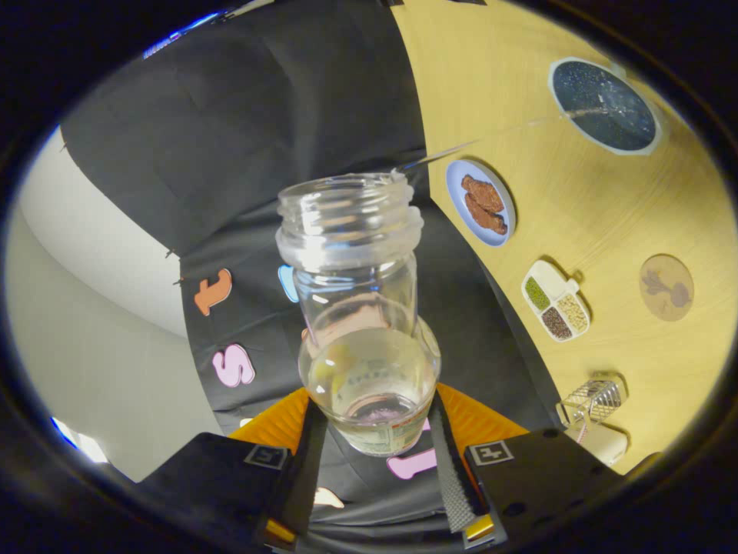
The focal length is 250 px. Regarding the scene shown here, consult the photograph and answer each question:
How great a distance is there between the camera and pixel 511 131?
0.24 metres

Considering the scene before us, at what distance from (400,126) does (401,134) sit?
4.3cm

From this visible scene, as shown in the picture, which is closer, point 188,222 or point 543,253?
point 543,253

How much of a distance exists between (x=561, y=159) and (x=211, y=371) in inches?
52.58

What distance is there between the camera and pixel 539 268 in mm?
342

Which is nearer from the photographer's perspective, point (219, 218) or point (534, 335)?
point (534, 335)

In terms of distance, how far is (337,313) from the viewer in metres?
0.08

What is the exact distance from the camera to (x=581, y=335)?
288 mm

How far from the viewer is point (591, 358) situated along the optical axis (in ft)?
0.88

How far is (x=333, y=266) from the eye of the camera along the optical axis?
72mm

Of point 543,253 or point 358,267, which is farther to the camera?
point 543,253

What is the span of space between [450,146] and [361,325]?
1.624ft

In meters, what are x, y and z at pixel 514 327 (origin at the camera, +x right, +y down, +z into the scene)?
(0.413, 0.162, 0.619)

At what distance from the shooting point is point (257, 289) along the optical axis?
3.158ft

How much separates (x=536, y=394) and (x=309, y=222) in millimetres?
786

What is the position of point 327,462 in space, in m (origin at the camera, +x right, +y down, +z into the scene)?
(-0.154, 0.724, 0.632)

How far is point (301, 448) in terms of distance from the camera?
2.98 inches

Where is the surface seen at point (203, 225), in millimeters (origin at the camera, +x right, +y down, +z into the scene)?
(-823, -297, 1035)

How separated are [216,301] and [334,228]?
1.20m

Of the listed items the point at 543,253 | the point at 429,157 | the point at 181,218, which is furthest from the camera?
the point at 181,218

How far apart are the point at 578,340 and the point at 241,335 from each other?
106.7 cm

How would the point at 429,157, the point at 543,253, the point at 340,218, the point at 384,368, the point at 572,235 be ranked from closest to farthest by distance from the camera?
the point at 340,218 → the point at 384,368 → the point at 572,235 → the point at 543,253 → the point at 429,157

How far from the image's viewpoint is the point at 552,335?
365 mm
